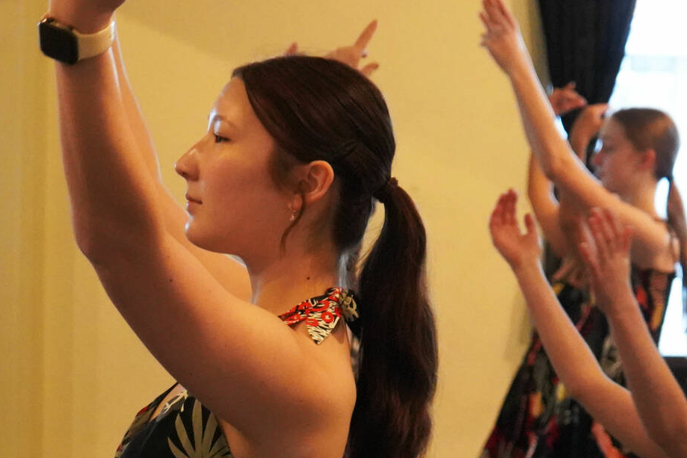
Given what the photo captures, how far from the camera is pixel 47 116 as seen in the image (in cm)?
490

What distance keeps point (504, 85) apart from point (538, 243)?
2964mm

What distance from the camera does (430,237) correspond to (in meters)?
5.12

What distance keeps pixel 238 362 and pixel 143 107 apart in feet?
12.7

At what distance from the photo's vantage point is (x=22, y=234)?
13.0ft

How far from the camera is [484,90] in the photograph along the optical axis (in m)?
5.04

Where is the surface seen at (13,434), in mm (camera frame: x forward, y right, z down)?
(3650, -806, 506)

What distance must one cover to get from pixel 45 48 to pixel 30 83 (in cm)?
326

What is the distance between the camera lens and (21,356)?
3899mm

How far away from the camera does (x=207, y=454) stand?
4.18 feet

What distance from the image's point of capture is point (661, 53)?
5.22 m

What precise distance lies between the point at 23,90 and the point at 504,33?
153 centimetres

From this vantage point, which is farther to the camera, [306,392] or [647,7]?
[647,7]

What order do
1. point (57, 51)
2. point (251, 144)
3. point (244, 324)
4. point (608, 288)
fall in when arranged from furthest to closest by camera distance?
point (608, 288) → point (251, 144) → point (244, 324) → point (57, 51)

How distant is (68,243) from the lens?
4.98 m

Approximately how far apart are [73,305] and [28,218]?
0.86m

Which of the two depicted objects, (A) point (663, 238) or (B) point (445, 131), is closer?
(A) point (663, 238)

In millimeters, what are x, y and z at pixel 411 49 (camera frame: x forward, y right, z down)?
(5050, 235, -614)

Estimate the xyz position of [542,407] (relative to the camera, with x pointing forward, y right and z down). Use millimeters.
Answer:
(3678, 505, 454)

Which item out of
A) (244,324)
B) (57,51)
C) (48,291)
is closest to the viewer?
(57,51)

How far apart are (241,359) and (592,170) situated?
377cm

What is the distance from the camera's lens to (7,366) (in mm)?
3423

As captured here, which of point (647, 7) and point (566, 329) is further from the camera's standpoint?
point (647, 7)
